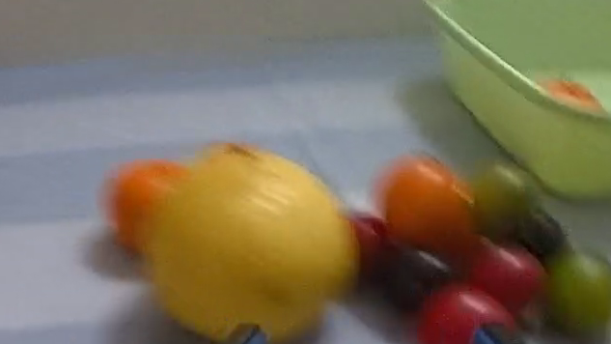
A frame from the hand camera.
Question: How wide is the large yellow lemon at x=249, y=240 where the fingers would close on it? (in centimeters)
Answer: 6.0

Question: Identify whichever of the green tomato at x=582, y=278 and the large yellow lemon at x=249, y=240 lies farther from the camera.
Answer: green tomato

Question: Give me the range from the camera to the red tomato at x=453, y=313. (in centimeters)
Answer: 21.9

